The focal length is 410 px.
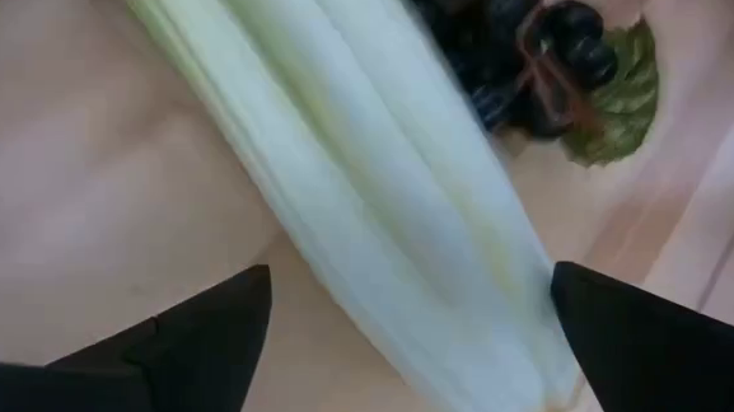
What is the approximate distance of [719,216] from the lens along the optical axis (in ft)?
0.720

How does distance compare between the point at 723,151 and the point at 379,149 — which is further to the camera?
the point at 723,151

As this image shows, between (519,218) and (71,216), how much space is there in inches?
4.83

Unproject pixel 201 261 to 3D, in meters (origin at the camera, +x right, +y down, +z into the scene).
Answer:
(-0.047, 0.016, 0.118)

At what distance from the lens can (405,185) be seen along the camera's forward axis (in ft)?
0.370

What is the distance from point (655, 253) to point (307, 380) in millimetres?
176

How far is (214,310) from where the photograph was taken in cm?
7.8

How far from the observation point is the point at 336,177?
0.113 metres

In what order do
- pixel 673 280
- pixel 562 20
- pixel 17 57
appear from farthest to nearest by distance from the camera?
pixel 673 280, pixel 562 20, pixel 17 57

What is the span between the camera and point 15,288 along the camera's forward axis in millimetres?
101

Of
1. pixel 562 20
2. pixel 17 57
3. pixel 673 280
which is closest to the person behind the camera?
pixel 17 57

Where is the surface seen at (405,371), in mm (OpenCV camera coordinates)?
(11, 48, 117)

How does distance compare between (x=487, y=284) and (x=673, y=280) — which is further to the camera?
(x=673, y=280)

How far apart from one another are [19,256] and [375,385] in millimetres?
106

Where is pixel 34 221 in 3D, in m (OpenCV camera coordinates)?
(-0.084, 0.004, 0.104)

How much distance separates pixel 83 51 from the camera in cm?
11.1

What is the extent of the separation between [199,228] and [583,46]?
135mm

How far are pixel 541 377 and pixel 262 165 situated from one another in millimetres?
99

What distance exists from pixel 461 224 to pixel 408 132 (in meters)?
0.029

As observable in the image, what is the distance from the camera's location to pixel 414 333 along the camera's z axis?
0.377 feet

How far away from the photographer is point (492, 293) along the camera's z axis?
0.116m

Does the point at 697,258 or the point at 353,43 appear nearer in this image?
the point at 353,43

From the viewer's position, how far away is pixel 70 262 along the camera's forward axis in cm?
10.6
